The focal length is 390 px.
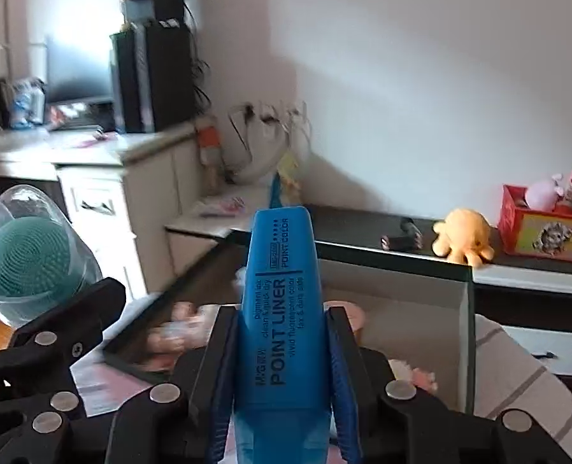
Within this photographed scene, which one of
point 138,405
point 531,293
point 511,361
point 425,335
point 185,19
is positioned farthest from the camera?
point 185,19

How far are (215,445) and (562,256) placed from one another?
1.304 metres

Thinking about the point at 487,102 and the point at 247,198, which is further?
the point at 247,198

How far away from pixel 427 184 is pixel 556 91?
574 millimetres

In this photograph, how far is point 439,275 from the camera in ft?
1.267

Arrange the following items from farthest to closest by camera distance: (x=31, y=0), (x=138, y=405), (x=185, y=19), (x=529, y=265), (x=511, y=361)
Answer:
(x=31, y=0), (x=185, y=19), (x=529, y=265), (x=511, y=361), (x=138, y=405)

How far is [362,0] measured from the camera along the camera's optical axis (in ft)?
3.662

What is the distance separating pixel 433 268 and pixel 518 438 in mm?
347

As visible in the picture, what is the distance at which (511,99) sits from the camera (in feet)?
3.551

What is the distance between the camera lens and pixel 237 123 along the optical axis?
1425mm

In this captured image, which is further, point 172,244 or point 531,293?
point 172,244

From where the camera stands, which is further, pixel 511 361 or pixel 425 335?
pixel 425 335

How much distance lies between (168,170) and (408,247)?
2.600 feet

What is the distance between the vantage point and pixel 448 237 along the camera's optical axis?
3.542 feet

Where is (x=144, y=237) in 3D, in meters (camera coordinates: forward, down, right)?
(1.180, 0.018, -0.442)

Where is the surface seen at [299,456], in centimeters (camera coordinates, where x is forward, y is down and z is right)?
(8.7, 5.6, 0.3)

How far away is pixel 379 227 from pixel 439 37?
2.185ft

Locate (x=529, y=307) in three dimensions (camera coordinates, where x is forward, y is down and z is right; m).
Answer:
(0.989, 0.228, 0.722)

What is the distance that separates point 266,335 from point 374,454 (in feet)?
0.157

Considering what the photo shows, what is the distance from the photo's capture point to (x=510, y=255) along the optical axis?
3.500ft

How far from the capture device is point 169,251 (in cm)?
131.0

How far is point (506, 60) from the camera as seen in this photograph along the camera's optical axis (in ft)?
3.405

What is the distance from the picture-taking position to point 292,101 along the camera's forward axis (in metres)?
1.337
